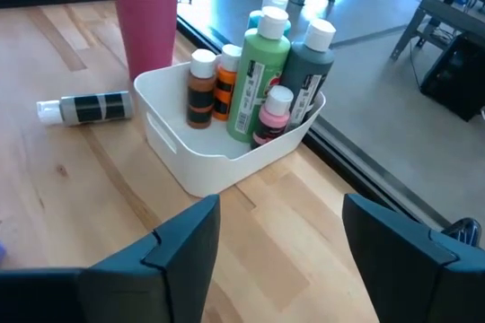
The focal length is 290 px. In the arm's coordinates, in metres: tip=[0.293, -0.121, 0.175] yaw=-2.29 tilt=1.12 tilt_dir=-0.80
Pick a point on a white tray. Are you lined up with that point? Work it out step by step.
White tray: at (209, 161)
Going straight down, the gripper lands: below the image
Offset right in the image ≈ -0.038 m
Offset up in the image ≈ 0.116 m
Image right, in the arm's axes = (cos(yaw), sin(yaw)) = (cos(-2.29), sin(-2.29)) = (-0.659, -0.752)
Image up, in the arm's axes = (-sin(yaw), cos(yaw)) = (0.752, -0.659)
Move = offset right · image right + offset up · image up = -0.038 · (-0.659, -0.752) + 0.116 · (0.752, -0.659) = (0.112, -0.048) m
Goal = tip + move = (0.293, -0.121) + (0.112, -0.048) = (0.405, -0.169) m
Length of the move = √(0.112² + (-0.048)²) = 0.122 m
Lined up (within 0.02 m)? 0.122 ≥ 0.02, so no
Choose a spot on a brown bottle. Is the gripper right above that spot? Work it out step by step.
Brown bottle: at (201, 77)
Going straight down, the gripper lands: below the image
Offset right in the image ≈ -0.062 m
Offset up in the image ≈ 0.233 m
Image right, in the arm's axes = (cos(yaw), sin(yaw)) = (cos(-2.29), sin(-2.29)) = (-0.659, -0.752)
Image up, in the arm's axes = (-sin(yaw), cos(yaw)) = (0.752, -0.659)
Move = offset right · image right + offset up · image up = -0.062 · (-0.659, -0.752) + 0.233 · (0.752, -0.659) = (0.216, -0.107) m
Goal = tip + move = (0.293, -0.121) + (0.216, -0.107) = (0.509, -0.228) m
Length of the move = √(0.216² + (-0.107)²) = 0.241 m
Lined up (within 0.02 m)? 0.241 ≥ 0.02, so no
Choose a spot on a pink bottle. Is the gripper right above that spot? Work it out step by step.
Pink bottle: at (147, 16)
Going straight down, the gripper lands: below the image
Offset right in the image ≈ -0.135 m
Offset up in the image ≈ 0.297 m
Image right, in the arm's axes = (cos(yaw), sin(yaw)) = (cos(-2.29), sin(-2.29)) = (-0.659, -0.752)
Image up, in the arm's axes = (-sin(yaw), cos(yaw)) = (0.752, -0.659)
Move = offset right · image right + offset up · image up = -0.135 · (-0.659, -0.752) + 0.297 · (0.752, -0.659) = (0.312, -0.094) m
Goal = tip + move = (0.293, -0.121) + (0.312, -0.094) = (0.605, -0.215) m
Length of the move = √(0.312² + (-0.094)²) = 0.326 m
Lined up (within 0.02 m)? 0.326 ≥ 0.02, so no
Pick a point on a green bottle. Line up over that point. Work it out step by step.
Green bottle: at (267, 45)
Going straight down, the gripper lands: below the image
Offset right in the image ≈ 0.003 m
Offset up in the image ≈ 0.221 m
Image right, in the arm's axes = (cos(yaw), sin(yaw)) = (cos(-2.29), sin(-2.29)) = (-0.659, -0.752)
Image up, in the arm's axes = (-sin(yaw), cos(yaw)) = (0.752, -0.659)
Move = offset right · image right + offset up · image up = 0.003 · (-0.659, -0.752) + 0.221 · (0.752, -0.659) = (0.164, -0.148) m
Goal = tip + move = (0.293, -0.121) + (0.164, -0.148) = (0.457, -0.269) m
Length of the move = √(0.164² + (-0.148)²) = 0.221 m
Lined up to begin with (within 0.02 m)? 0.221 ≥ 0.02, so no
